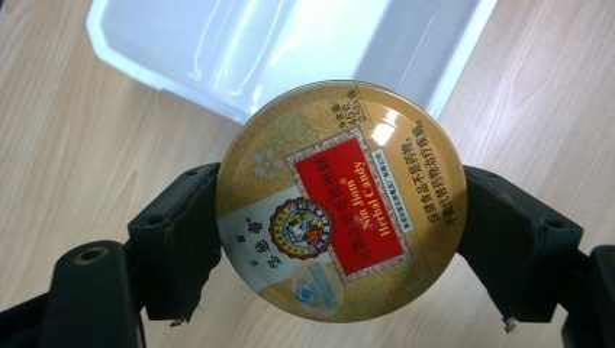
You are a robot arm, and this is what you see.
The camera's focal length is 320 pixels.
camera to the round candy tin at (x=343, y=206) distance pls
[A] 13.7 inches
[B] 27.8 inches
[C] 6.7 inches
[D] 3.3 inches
D
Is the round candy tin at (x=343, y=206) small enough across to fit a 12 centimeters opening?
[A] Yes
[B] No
A
